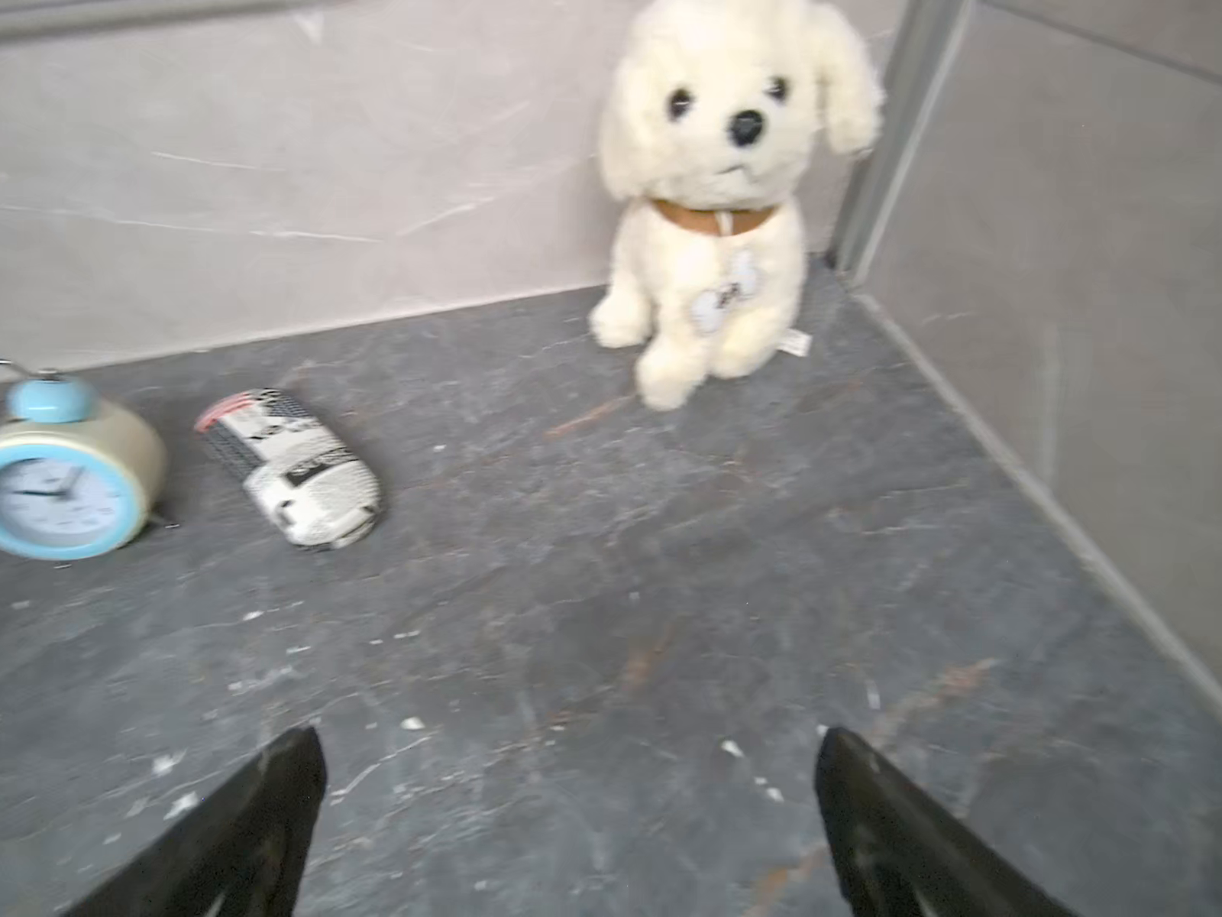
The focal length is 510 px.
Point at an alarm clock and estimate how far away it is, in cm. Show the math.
Location: (56, 475)
Endpoints: (14, 553), (59, 373)
Apparent size = √((59 - 14)² + (553 - 373)²) = 186 px
Actual size ≈ 10.4 cm
Distance = focal length × actual size / apparent size = 510 × 10.4 / 186 = 28.5 cm
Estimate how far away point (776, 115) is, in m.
0.278
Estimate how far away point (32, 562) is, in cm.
33.5
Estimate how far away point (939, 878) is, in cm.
6.5
